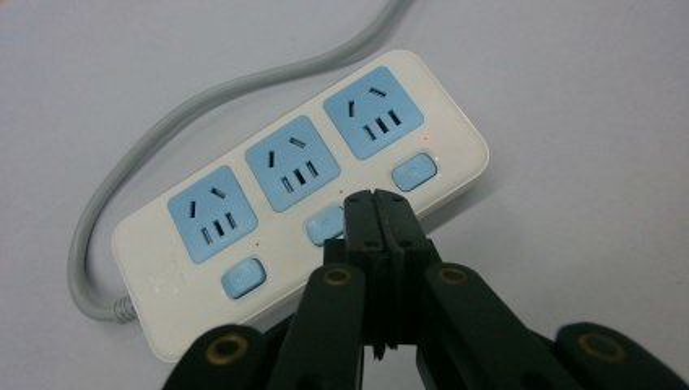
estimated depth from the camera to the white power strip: 15.2cm
